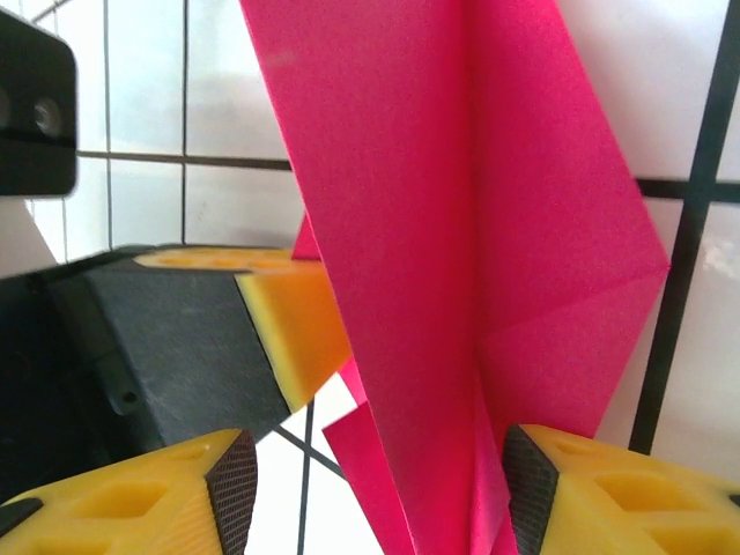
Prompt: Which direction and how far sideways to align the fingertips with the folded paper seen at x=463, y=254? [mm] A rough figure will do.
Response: 18 mm to the right, roughly.

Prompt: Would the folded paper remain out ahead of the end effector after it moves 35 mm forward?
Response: Nope.

